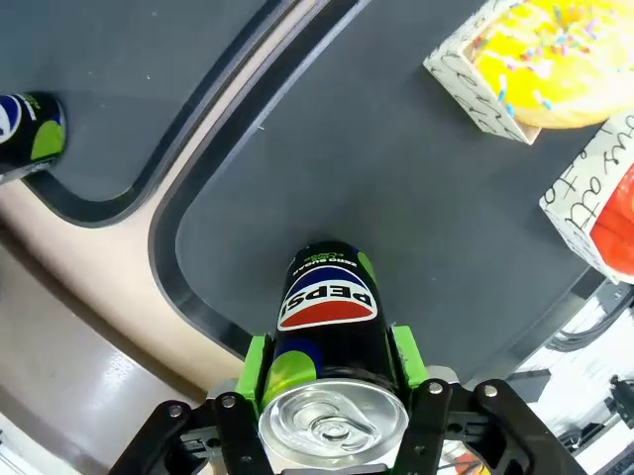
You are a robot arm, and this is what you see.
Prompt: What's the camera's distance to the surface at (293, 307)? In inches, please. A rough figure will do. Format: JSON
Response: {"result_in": 6}

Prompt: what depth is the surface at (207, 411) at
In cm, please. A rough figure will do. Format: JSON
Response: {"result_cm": 10}

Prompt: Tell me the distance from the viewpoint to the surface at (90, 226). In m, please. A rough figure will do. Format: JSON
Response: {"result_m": 0.20}

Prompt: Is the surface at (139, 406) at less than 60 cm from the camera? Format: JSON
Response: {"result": true}

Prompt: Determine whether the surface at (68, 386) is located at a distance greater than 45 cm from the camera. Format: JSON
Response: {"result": false}

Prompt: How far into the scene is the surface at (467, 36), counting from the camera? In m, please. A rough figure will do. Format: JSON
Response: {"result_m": 0.13}

